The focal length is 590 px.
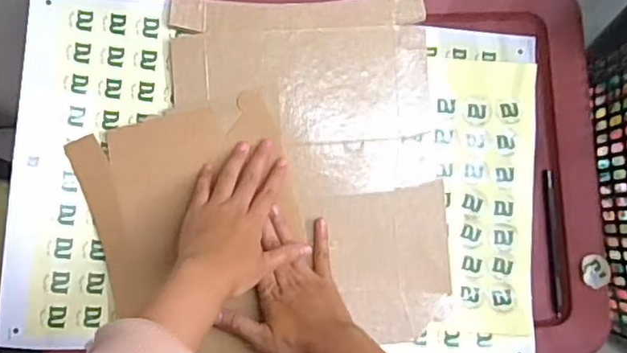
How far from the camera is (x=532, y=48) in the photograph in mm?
606

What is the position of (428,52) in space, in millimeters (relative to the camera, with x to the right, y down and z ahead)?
(114, -123, 592)

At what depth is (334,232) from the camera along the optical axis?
559mm

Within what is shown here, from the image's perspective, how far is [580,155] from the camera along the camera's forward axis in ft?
1.930

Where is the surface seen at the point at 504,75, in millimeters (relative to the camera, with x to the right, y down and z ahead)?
(189, -100, 595)

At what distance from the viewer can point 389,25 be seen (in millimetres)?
575

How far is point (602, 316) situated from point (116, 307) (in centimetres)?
45.6

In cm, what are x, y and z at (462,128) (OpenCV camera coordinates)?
(14.6, -4.7, 58.4)

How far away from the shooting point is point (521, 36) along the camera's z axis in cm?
61.0

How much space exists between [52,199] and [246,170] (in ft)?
0.578

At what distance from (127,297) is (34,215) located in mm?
111

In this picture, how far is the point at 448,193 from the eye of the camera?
576 mm

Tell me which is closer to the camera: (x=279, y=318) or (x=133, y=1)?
(x=279, y=318)

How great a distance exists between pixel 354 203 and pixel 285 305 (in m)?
0.121

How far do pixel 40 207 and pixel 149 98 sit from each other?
140 millimetres

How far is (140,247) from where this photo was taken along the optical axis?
53.9 centimetres

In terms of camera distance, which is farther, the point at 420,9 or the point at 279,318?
the point at 420,9

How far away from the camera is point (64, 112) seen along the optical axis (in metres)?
0.534

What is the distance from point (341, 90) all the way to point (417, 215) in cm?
14.1

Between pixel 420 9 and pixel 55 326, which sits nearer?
pixel 55 326

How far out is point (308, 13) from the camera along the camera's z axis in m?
0.572
